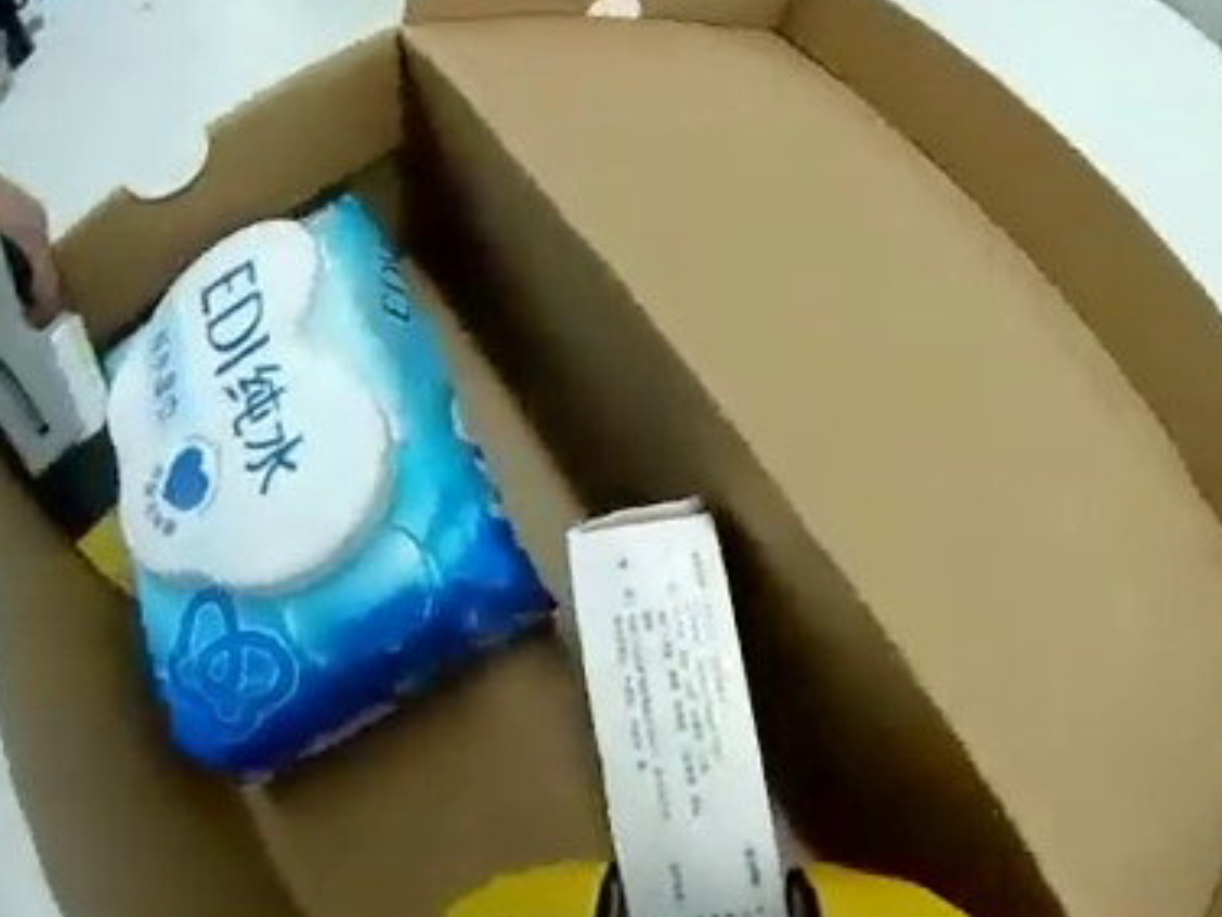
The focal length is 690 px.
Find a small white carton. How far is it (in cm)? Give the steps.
Pixel: (690, 811)
Edges: (609, 831), (772, 800)
Span in the image = √((772 - 609)² + (831 - 800)²) = 166 px
Actual span ≈ 2.9 cm
Distance from the camera = focal length × actual span / span in the image = 690 × 2.9 / 166 = 12.1 cm
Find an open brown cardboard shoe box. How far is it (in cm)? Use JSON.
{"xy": [960, 388], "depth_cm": 13.1}
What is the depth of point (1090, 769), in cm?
9.8
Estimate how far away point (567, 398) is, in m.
0.17
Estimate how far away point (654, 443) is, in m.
0.13
